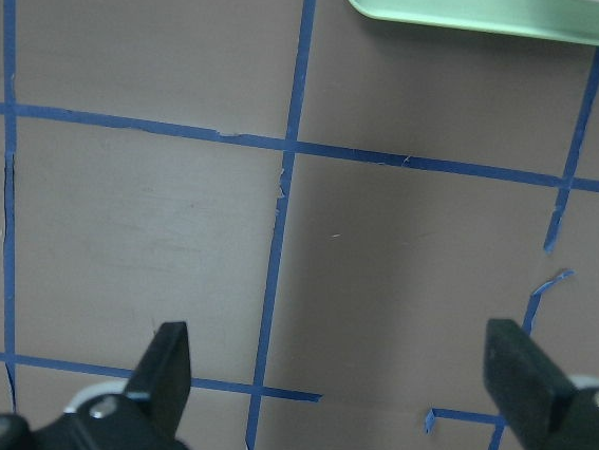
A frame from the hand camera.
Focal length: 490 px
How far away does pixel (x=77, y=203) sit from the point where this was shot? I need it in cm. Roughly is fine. 44 cm
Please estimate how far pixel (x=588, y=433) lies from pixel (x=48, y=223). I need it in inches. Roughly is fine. 18 in
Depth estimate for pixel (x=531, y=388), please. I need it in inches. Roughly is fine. 5 in
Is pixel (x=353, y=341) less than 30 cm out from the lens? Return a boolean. false
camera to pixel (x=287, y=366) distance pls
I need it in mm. 472 mm
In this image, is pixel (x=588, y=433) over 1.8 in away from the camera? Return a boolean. true
